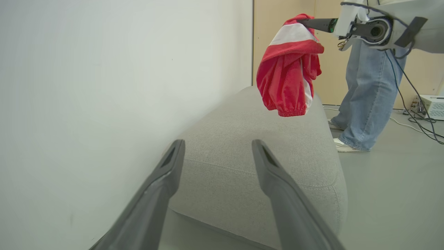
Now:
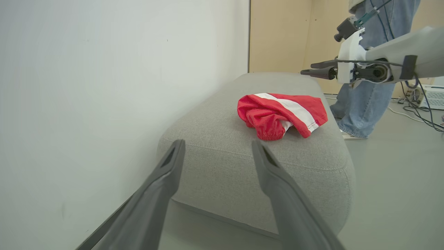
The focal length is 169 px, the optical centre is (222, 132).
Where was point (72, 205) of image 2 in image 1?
[80, 214]
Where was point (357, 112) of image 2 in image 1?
[358, 125]
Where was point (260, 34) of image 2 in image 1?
[263, 48]
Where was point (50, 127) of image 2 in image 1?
[63, 142]
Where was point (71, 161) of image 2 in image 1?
[81, 172]
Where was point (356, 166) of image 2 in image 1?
[357, 179]
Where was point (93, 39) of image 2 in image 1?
[104, 62]
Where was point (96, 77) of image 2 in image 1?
[106, 96]
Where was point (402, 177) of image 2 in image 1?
[404, 191]
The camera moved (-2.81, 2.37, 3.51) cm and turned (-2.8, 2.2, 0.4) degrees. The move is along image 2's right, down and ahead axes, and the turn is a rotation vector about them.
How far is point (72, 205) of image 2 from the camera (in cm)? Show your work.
Match in image 1: (80, 214)
Lens distortion: too large to triangulate
Depth by eye ≈ 51.1 cm
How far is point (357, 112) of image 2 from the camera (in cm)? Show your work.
Match in image 1: (358, 125)
Lens distortion: too large to triangulate
Depth by eye ≈ 100.2 cm
